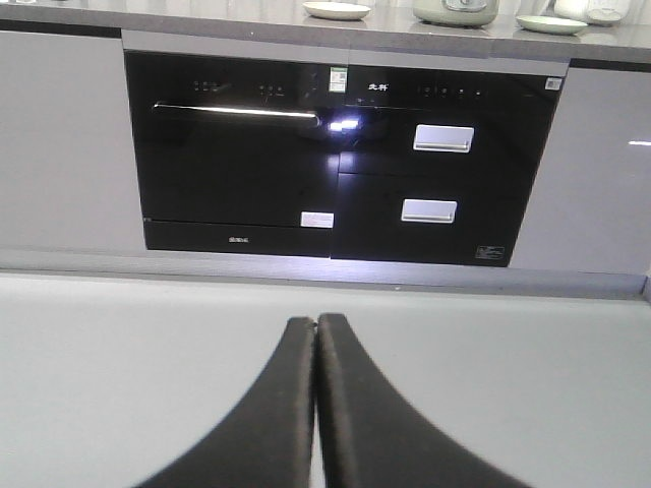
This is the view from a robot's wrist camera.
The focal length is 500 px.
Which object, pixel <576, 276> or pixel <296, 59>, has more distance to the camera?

pixel <576, 276>

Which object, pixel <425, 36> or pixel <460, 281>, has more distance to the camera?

pixel <460, 281>

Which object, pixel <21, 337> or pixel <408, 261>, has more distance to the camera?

pixel <408, 261>

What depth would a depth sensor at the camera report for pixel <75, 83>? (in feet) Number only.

4.3

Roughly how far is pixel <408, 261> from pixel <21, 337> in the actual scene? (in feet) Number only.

3.7

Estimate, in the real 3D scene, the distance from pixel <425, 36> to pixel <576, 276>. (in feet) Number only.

3.1

